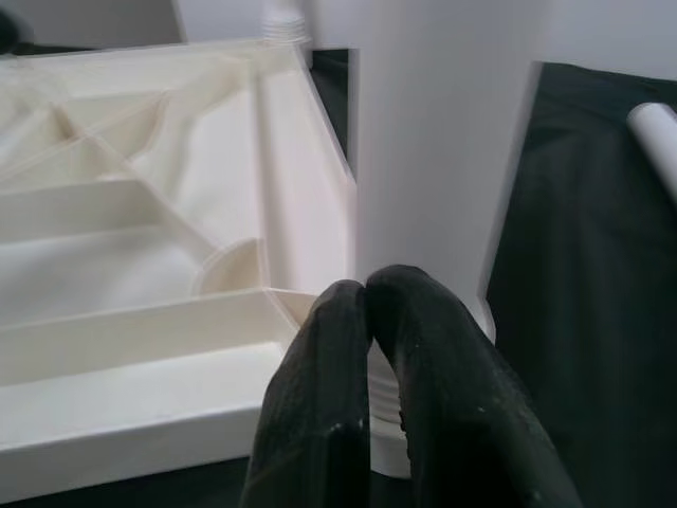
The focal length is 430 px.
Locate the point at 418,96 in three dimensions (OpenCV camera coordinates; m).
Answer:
(0.016, -0.030, 0.084)

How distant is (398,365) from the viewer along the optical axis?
7.7 centimetres

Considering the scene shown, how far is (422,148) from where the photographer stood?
0.09 meters

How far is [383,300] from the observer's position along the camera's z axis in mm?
86

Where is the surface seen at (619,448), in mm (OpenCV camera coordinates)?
(108, 77, 160)

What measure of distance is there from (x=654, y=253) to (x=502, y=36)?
24.3cm

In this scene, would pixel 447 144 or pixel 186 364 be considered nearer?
pixel 447 144

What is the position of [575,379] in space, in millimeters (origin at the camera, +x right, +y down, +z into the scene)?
(104, 58, 183)

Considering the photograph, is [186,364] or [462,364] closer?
[462,364]

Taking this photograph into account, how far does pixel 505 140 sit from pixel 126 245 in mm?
218

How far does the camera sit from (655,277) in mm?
238

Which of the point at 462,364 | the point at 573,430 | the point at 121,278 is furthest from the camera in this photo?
the point at 121,278

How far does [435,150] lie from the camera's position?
9.0 cm

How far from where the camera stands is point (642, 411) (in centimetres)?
17.2

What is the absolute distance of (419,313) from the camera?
0.07m

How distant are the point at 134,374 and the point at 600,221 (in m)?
0.29

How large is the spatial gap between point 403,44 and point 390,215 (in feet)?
0.12

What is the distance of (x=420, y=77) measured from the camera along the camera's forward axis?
0.08 meters

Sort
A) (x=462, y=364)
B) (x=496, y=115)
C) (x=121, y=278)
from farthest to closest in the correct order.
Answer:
(x=121, y=278) → (x=496, y=115) → (x=462, y=364)

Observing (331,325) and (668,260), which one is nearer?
(331,325)

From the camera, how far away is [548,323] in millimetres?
209

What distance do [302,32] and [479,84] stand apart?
0.49m
